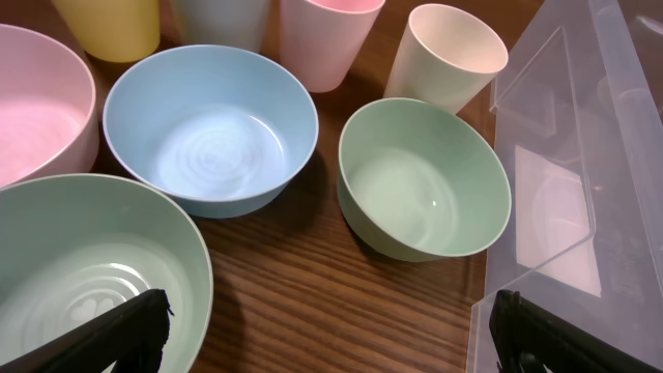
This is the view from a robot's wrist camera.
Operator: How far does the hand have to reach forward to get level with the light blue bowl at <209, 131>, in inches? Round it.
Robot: 7 in
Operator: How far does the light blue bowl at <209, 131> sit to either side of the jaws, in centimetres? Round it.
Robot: left 9 cm
